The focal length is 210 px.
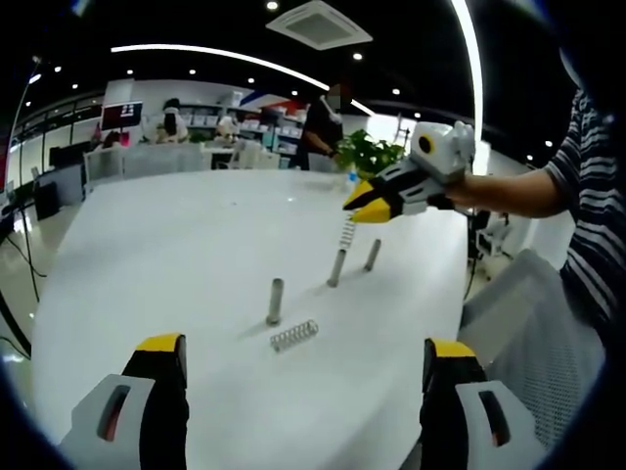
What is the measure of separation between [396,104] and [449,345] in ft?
17.798

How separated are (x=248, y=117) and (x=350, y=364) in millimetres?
5235

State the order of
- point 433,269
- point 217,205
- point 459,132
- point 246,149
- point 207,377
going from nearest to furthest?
point 207,377
point 459,132
point 433,269
point 217,205
point 246,149

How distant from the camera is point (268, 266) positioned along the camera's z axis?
1.037 ft

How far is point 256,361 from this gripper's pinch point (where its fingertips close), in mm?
93

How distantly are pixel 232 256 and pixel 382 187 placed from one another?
0.252 metres

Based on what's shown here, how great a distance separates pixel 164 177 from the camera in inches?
30.21

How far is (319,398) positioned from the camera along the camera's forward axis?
144 mm

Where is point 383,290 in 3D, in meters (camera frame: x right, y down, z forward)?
(0.117, 0.076, 0.312)

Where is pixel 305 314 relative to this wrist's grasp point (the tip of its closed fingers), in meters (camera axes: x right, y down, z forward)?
(-0.009, 0.028, 0.124)

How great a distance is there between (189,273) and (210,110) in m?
5.029

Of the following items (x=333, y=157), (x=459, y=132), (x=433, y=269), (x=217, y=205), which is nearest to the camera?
(x=459, y=132)

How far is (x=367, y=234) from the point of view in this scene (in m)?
0.524

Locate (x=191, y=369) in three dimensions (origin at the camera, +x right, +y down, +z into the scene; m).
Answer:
(-0.108, 0.114, 0.138)

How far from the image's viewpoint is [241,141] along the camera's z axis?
8.471 feet

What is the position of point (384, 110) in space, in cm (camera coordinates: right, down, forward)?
(191.3, -341.3, 429.9)

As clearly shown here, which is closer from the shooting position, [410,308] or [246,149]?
[410,308]

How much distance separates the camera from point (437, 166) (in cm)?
20.8

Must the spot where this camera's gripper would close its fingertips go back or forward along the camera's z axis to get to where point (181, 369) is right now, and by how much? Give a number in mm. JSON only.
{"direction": "back", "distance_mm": 53}

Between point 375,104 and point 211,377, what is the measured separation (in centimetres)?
570.0

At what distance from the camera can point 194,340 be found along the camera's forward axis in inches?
6.63

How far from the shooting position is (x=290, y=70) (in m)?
3.469

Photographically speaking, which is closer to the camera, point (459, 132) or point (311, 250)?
point (459, 132)

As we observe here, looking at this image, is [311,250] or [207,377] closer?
[207,377]

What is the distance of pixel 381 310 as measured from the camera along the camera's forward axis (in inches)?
10.48

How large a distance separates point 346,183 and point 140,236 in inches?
35.10

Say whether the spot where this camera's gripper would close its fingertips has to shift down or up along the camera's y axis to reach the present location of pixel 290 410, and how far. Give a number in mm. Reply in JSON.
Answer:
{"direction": "down", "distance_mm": 79}
